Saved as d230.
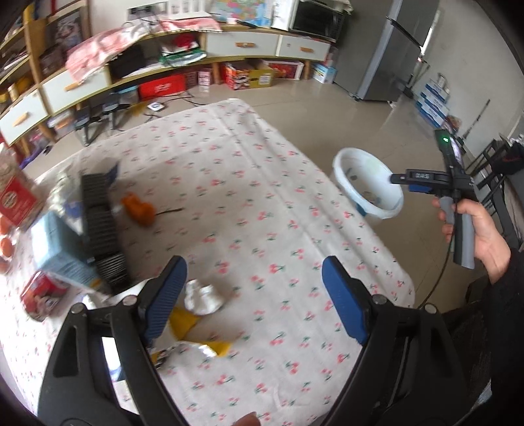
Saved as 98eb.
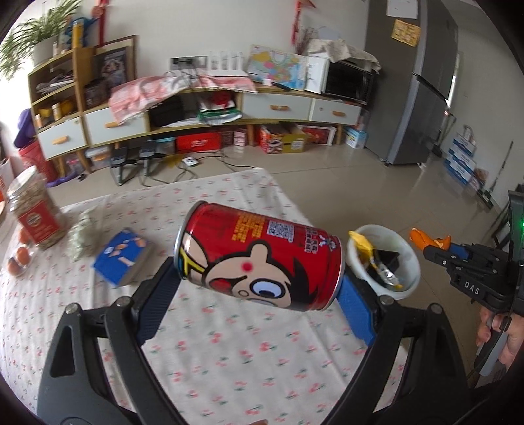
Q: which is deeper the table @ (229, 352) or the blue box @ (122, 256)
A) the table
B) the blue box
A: B)
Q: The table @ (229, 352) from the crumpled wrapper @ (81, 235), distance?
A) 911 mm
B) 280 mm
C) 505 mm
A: B)
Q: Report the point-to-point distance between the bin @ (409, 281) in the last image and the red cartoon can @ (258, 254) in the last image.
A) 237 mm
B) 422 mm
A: B)
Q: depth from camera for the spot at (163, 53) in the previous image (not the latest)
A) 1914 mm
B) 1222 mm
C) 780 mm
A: C)
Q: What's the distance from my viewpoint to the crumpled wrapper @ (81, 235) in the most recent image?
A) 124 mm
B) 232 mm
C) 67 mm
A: B)
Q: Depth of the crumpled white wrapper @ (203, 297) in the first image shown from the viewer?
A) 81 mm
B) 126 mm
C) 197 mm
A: C)
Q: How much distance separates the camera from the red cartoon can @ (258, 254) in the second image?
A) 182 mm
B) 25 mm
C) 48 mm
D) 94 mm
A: D)
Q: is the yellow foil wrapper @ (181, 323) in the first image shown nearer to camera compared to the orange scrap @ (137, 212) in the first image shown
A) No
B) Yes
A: B)
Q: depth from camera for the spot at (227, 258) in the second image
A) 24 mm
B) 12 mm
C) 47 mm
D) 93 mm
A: D)
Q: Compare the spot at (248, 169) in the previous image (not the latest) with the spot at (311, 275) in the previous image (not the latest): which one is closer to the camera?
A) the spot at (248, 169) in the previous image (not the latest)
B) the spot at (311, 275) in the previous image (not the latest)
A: B)
